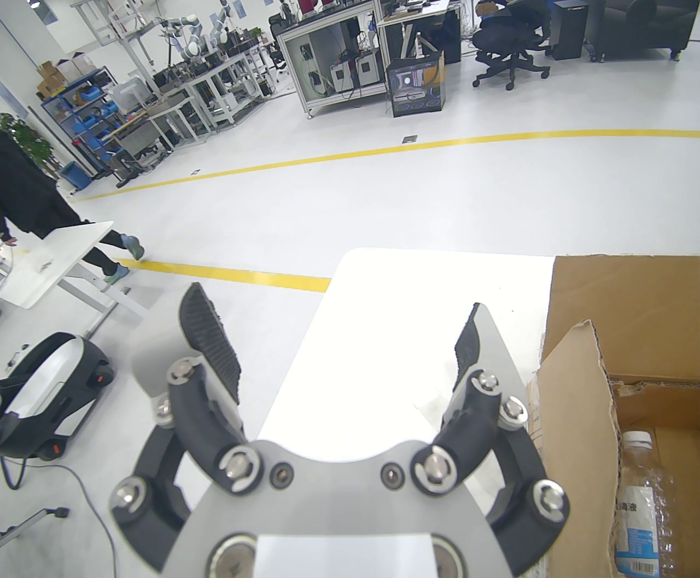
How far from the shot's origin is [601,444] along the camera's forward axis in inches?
5.73

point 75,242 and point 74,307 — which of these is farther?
point 74,307

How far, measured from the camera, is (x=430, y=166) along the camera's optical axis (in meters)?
1.860

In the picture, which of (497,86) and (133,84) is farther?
(133,84)

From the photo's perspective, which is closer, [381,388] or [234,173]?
[381,388]

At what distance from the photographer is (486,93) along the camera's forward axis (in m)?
2.304

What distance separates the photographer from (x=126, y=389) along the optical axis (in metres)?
1.412

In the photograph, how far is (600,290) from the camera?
22.8 cm

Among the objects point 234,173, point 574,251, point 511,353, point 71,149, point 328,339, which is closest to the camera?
point 511,353

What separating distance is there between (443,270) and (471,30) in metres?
4.979

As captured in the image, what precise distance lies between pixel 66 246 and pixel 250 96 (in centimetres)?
408.5

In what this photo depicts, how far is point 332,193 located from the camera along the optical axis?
6.606 feet

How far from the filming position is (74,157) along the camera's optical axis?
463.5 cm

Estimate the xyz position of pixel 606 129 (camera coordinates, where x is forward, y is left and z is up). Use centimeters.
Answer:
(159.2, -180.1, 109.9)

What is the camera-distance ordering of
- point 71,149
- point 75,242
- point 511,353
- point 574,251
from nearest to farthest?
1. point 511,353
2. point 574,251
3. point 75,242
4. point 71,149

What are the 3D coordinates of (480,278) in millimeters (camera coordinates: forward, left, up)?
(528, -285, 26)

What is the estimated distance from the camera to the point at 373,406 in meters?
0.449

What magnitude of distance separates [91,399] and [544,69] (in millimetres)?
4246

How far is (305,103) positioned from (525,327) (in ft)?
11.485

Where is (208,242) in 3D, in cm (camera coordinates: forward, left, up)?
(211.7, 108.6, 40.4)

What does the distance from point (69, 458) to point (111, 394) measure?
36.2 centimetres

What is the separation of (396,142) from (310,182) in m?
0.807

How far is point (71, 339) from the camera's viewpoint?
1458 mm
